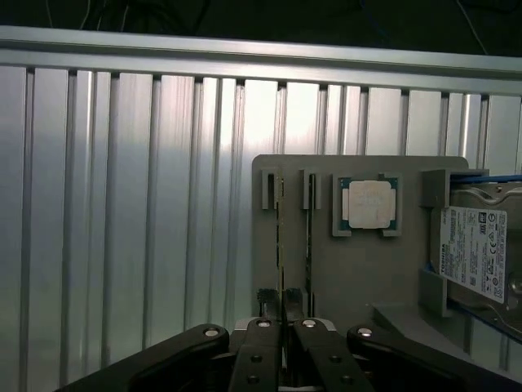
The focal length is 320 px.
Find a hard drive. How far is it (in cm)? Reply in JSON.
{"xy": [476, 253], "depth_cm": 23.5}
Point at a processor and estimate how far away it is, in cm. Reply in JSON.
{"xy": [368, 204], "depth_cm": 29.0}
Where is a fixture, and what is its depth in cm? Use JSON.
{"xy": [366, 277], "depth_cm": 30.4}
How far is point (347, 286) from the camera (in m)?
0.304
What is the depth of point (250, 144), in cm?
30.8
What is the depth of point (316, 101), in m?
0.309
